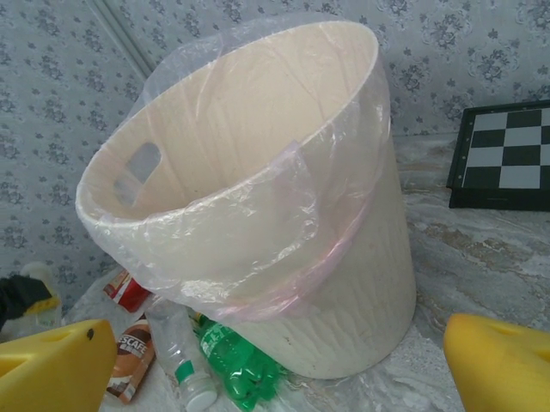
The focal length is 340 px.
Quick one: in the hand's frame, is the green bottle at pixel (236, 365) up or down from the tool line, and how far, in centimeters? Go 24.8cm down.
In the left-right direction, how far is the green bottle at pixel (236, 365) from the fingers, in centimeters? Probably 4.4cm left.
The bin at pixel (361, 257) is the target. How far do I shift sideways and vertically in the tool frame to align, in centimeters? Go 6.2cm right and 6.8cm down.
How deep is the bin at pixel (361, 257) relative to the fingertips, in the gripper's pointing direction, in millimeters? Approx. 138mm.
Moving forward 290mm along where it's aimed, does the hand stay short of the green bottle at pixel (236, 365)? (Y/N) N.
